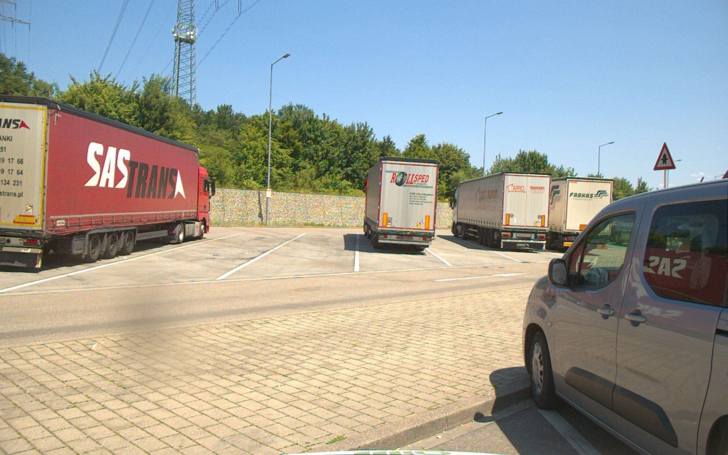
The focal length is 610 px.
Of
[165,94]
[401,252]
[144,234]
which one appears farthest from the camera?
[165,94]

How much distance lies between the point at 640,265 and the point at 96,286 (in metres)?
12.5

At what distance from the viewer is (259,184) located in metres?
51.1

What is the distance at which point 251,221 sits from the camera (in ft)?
156

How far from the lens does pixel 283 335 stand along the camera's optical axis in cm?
730

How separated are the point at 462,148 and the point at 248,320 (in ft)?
220

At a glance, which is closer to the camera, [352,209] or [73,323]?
[73,323]

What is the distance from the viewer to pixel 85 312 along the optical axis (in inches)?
387

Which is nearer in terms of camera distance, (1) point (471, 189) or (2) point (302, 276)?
(2) point (302, 276)

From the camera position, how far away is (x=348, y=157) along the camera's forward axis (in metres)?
59.8

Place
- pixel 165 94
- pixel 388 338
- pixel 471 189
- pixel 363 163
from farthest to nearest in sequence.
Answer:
pixel 363 163, pixel 165 94, pixel 471 189, pixel 388 338

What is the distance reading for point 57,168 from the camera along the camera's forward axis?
594 inches

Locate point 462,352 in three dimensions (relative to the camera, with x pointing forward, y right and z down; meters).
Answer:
(6.78, 1.02, 1.35)

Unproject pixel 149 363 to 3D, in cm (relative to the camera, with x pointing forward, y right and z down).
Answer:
(581, -210, 126)

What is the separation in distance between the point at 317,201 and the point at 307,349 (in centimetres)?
4632

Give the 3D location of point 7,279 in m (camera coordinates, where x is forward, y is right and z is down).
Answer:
(13.83, -8.18, 1.19)

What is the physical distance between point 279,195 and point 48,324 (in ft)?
137

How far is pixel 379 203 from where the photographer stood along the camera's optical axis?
86.0ft

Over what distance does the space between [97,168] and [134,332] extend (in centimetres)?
1087

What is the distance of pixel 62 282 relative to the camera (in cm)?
1379

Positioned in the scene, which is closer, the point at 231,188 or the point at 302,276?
the point at 302,276

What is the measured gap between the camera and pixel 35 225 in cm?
1474

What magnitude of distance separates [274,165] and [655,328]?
5062cm
